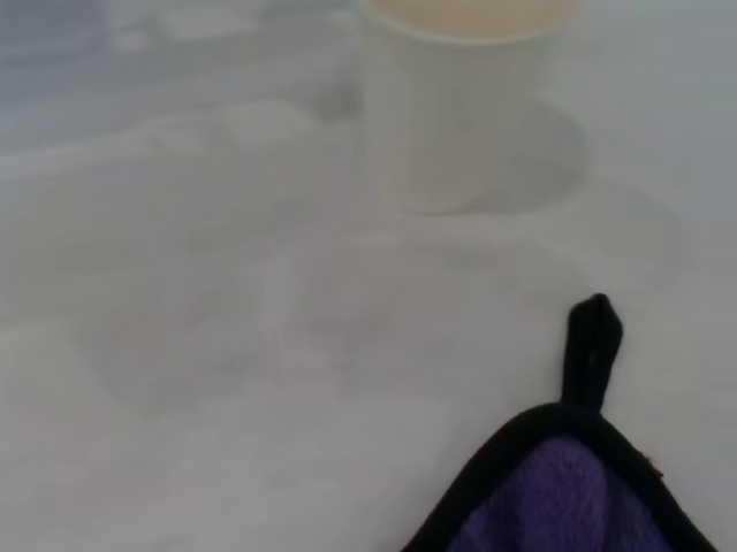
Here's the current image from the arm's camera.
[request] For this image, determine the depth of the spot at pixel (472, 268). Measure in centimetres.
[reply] Around 24.8 cm
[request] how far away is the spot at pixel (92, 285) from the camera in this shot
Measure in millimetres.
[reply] Around 241 mm
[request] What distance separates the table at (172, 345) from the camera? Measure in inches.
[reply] Around 9.0 in
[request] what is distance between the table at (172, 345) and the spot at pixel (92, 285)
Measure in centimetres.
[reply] Around 3.8 cm
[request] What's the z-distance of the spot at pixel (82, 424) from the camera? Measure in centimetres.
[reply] Around 21.3 cm
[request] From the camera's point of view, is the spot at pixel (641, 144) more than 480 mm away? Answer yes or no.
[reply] No
